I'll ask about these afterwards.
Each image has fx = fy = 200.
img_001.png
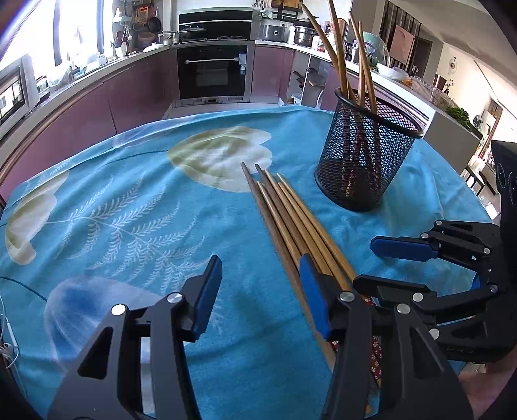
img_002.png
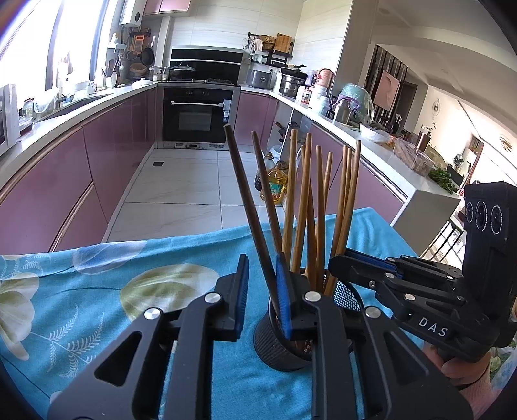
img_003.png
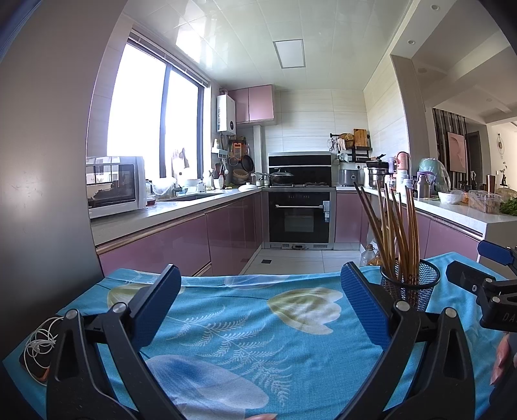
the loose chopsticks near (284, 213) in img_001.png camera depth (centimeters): 16.9
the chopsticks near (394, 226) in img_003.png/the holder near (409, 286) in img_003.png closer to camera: holder
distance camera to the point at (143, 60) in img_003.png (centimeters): 114.9
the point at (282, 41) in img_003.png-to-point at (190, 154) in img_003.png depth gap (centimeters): 76.2
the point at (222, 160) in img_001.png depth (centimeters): 21.2
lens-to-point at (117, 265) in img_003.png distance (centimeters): 50.4
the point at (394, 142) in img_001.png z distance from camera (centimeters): 12.2
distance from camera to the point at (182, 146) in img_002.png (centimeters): 210.8
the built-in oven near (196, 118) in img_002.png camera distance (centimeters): 194.5
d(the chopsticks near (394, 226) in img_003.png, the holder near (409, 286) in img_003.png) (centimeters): 10.3
